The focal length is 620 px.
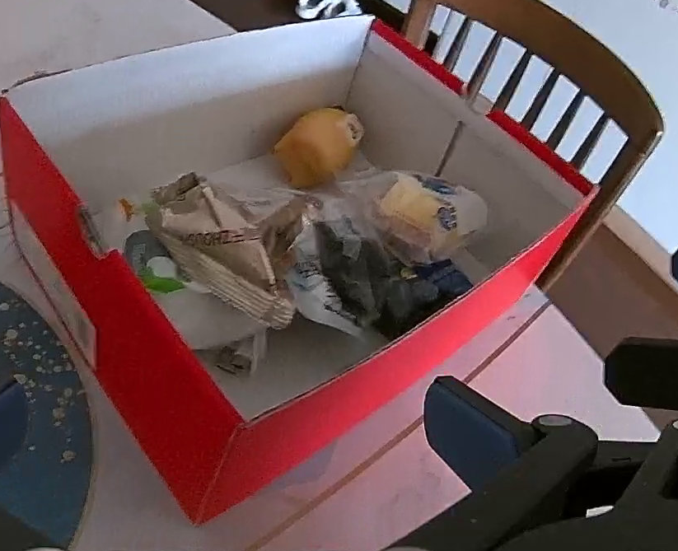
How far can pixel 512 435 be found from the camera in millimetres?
109

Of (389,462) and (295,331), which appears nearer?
(389,462)

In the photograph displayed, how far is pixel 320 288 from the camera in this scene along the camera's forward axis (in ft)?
1.10

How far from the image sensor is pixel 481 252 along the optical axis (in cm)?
44.4

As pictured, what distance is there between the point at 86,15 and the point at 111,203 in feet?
0.93

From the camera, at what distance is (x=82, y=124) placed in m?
0.31

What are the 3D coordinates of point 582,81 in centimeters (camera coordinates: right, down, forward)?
(36.9, -27.4, 83.4)

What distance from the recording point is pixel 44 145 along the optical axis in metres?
0.30

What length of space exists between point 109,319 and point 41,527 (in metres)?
0.11

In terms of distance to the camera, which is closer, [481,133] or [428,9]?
[481,133]

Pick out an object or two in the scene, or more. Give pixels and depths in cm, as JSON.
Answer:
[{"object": "yellow duck toy", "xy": [316, 144], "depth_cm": 41.4}, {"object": "crumpled silver wrapper", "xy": [226, 247], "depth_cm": 28.5}, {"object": "red cardboard box", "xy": [151, 346], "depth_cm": 22.2}, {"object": "yellow snack", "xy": [427, 210], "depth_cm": 37.2}]

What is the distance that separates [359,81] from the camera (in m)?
0.47

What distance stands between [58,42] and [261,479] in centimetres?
43.5

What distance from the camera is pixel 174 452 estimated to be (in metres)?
0.25

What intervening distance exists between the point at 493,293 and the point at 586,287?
1.58m

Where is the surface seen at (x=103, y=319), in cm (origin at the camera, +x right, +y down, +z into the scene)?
(-10.2, 2.0, 25.6)

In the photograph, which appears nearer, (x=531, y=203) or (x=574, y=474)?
(x=574, y=474)

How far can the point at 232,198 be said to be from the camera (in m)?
0.29
